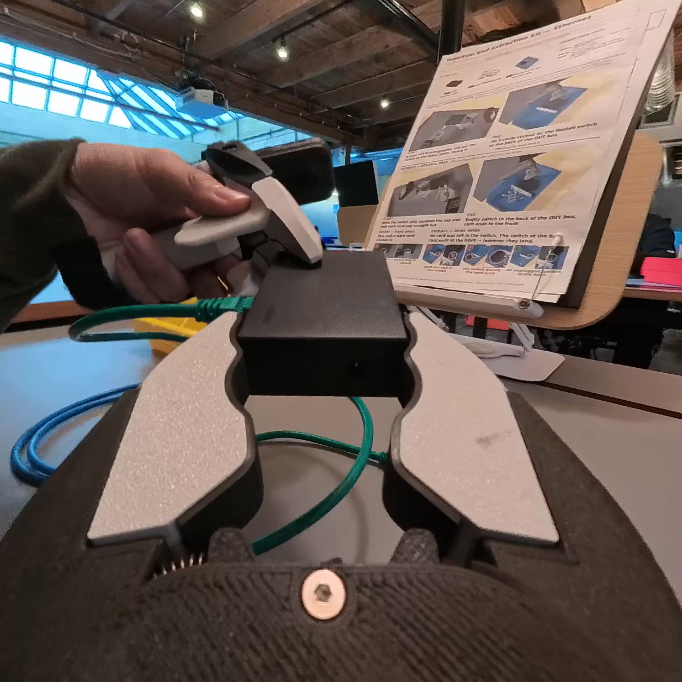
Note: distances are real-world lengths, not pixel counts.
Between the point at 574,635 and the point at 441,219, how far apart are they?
0.525m

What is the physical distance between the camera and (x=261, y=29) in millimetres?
4072

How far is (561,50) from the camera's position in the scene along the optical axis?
0.514 meters

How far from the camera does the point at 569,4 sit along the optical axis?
3.229 metres

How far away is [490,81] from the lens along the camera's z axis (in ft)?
1.843

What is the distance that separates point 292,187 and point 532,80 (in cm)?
45.1

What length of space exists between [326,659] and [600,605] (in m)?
0.040

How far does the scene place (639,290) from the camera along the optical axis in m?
1.359

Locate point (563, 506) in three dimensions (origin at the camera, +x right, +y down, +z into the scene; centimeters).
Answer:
(3.9, 2.9, 6.8)

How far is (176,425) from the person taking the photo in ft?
0.259

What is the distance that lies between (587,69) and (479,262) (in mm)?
281

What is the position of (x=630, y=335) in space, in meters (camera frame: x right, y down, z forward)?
(1.305, -0.031, 1.746)

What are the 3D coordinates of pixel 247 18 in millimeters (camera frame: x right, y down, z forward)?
(-1099, -3734, 4168)

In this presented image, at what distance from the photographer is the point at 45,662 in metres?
0.045

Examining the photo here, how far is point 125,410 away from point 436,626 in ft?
0.240

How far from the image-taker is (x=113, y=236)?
21.5cm

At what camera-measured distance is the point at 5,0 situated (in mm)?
3630
